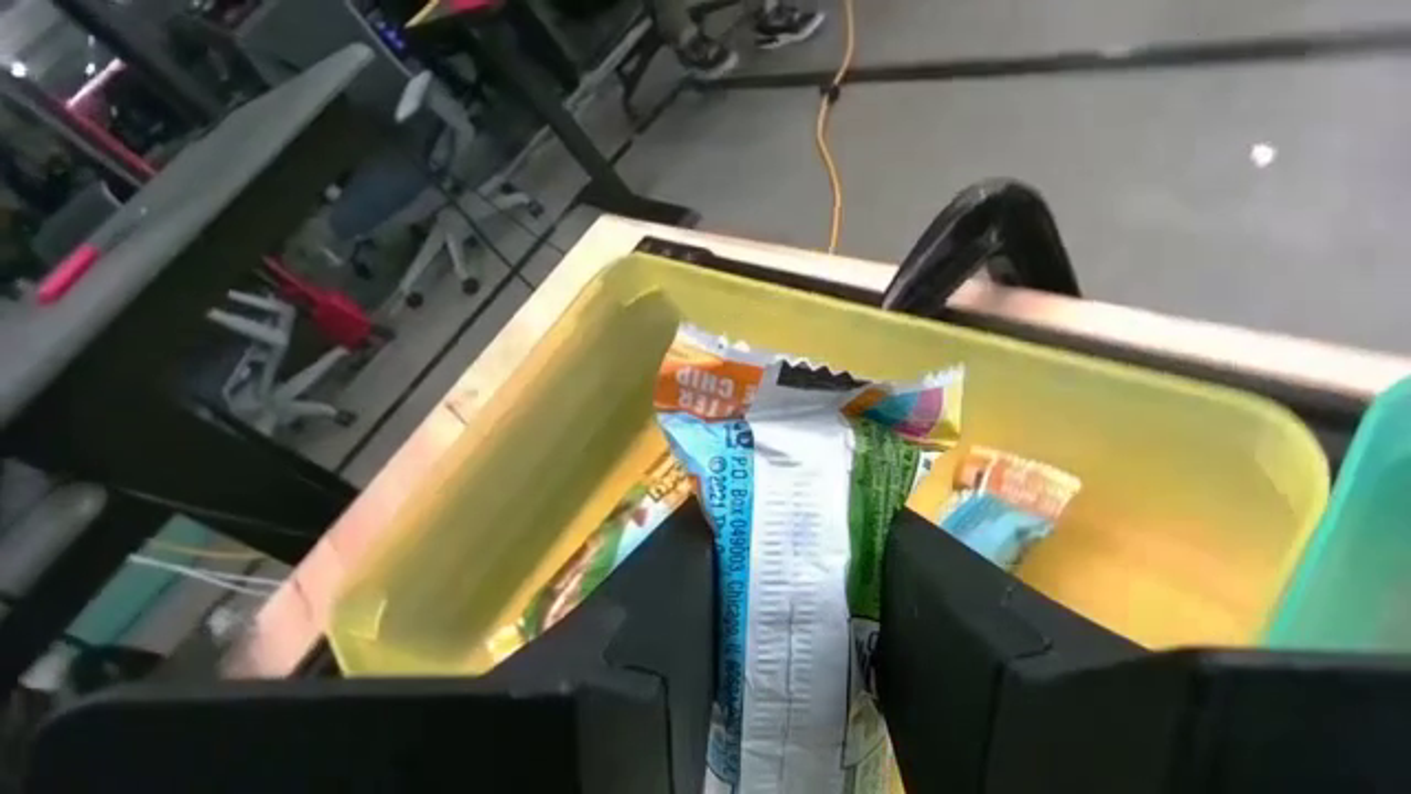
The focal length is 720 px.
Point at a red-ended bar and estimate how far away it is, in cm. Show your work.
Pixel: (67, 274)
Edges: (39, 302), (95, 246)
Apparent span = √((95 − 39)² + (302 − 246)²) = 79 px
Real span ≈ 7.3 cm
Distance = focal length × real span / apparent span = 720 × 7.3 / 79 = 66.5 cm
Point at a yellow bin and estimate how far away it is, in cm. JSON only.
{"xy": [1169, 554], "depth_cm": 17.5}
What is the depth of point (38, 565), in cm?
53.1
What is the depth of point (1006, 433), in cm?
19.7
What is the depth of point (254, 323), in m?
2.495
